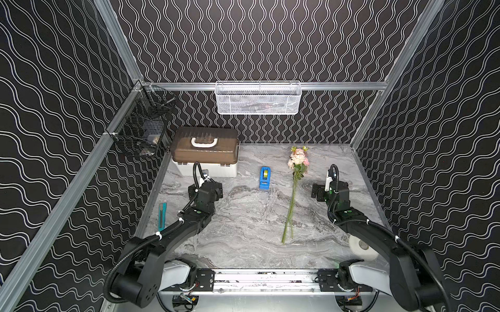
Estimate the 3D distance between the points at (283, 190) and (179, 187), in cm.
55.4
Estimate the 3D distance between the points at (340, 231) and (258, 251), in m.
0.385
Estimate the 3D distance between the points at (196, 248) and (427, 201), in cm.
92.8
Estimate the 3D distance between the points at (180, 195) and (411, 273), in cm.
91.6
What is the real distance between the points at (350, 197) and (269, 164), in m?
0.461
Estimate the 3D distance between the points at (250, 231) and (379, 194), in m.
0.711
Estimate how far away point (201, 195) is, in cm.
66.6
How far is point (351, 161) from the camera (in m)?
1.146
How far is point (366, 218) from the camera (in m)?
0.600
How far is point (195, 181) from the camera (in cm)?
65.6
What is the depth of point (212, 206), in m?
0.702
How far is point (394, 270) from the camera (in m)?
0.442
